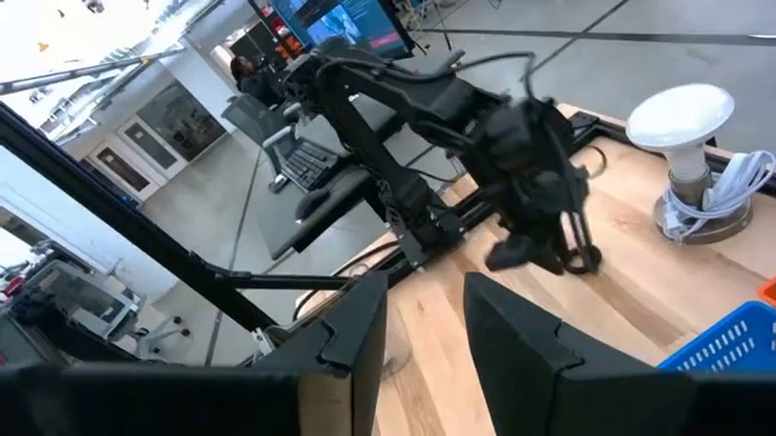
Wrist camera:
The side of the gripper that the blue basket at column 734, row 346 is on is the right.
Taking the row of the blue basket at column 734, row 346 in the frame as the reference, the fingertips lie above it.
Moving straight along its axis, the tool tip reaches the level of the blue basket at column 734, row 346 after 0.21m.
